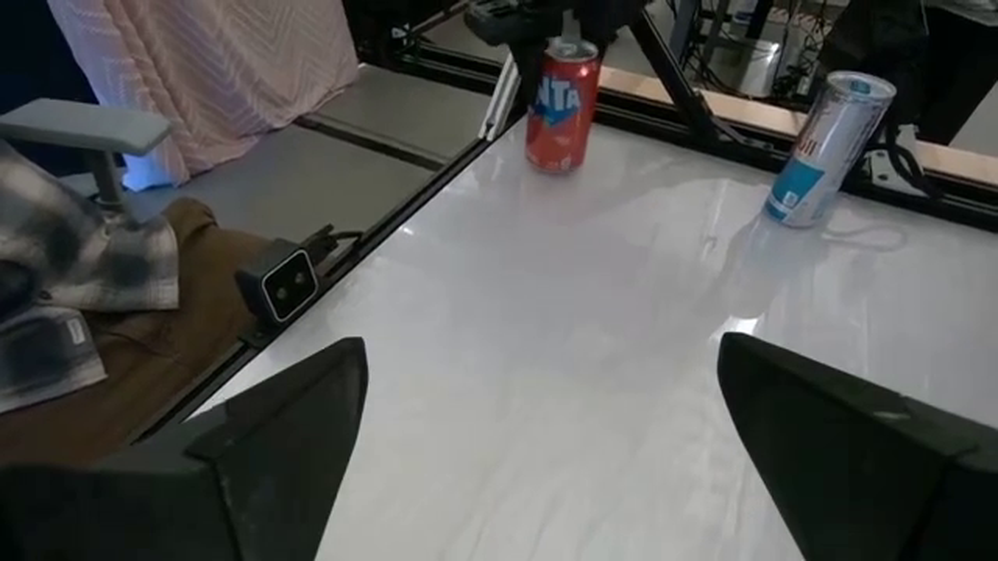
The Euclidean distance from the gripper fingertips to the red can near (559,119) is forty-five centimetres.
